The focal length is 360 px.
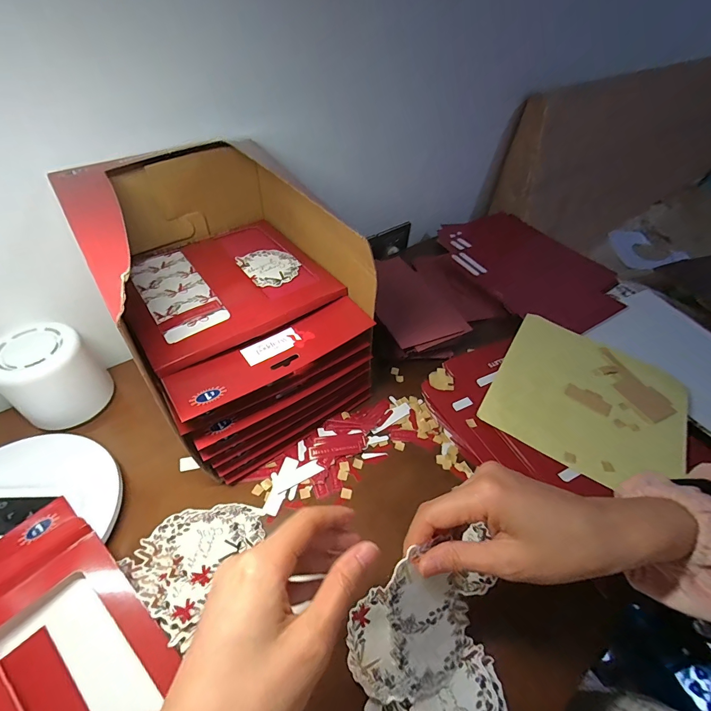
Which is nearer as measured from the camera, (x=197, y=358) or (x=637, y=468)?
(x=197, y=358)

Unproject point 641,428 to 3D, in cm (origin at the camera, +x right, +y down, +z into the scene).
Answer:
(33.6, 8.6, 42.5)

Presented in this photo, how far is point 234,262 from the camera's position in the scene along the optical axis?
1.281ft

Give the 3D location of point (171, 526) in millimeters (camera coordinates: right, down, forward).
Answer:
(-169, 157, 331)

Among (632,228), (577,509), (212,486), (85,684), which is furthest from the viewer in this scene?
(632,228)

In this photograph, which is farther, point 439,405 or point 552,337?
point 552,337

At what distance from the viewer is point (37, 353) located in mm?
362

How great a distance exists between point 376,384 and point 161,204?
322 millimetres

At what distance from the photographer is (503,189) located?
79.3cm

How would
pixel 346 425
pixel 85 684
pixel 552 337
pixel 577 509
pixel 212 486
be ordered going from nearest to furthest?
1. pixel 577 509
2. pixel 85 684
3. pixel 212 486
4. pixel 346 425
5. pixel 552 337

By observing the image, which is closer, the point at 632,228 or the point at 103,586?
the point at 103,586

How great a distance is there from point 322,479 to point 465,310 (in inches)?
15.12

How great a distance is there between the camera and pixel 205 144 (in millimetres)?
361

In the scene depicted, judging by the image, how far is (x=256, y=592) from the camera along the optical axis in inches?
6.49

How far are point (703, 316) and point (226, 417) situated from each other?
1.468m

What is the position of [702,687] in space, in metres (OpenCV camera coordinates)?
(0.477, 0.457, 0.497)

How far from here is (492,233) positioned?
2.760 ft

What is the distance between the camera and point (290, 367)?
328 mm

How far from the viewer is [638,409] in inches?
17.19

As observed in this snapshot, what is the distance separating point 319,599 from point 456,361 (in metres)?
0.359

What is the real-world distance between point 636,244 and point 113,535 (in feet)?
5.769

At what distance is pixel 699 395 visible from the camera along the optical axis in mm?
570

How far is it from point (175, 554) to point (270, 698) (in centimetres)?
20.9
